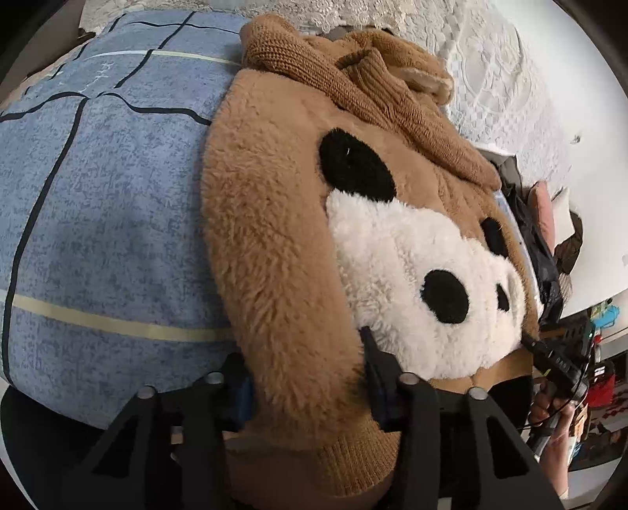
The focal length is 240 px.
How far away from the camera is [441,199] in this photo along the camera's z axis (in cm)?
25.0

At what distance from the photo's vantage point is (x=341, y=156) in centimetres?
15.4

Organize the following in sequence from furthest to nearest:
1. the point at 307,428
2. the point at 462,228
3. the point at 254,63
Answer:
the point at 462,228 > the point at 254,63 > the point at 307,428

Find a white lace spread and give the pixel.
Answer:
(490, 78)

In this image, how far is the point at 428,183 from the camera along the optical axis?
0.224m

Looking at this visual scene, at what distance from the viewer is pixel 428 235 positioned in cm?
15.9

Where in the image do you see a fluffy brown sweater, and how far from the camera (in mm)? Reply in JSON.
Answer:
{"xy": [274, 219], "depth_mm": 101}

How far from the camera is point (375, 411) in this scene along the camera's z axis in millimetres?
77

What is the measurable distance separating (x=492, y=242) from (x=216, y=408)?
36.5 centimetres

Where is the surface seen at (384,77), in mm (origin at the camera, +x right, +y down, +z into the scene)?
(82, -213, 200)

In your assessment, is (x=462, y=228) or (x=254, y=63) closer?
(x=254, y=63)

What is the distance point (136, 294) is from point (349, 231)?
0.112 meters

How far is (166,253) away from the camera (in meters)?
0.103

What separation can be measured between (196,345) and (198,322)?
0.42 inches

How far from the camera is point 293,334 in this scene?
0.287ft

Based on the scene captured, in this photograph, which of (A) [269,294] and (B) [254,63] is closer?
(A) [269,294]

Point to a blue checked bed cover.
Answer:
(90,219)

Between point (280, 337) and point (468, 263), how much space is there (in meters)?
0.177

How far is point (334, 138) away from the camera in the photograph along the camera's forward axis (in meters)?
0.161

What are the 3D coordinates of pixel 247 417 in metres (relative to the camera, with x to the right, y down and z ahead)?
(-0.023, 0.055, 0.074)
